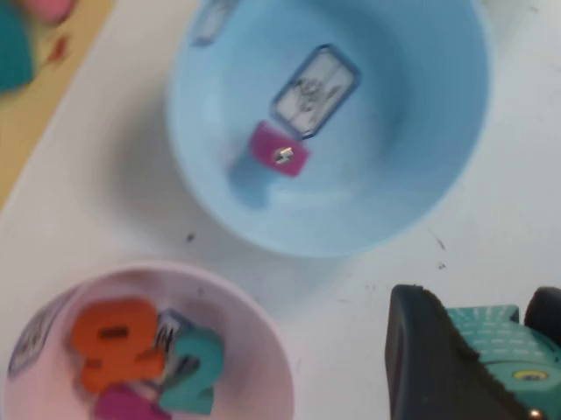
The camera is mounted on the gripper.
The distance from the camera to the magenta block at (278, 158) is 23 centimetres.
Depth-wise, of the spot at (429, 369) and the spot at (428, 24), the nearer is the spot at (429, 369).
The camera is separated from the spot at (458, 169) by 22 centimetres.
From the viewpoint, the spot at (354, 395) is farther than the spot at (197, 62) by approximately 5 centimetres.
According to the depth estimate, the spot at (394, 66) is 24 centimetres from the camera.
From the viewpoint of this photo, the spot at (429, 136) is 23 centimetres away.
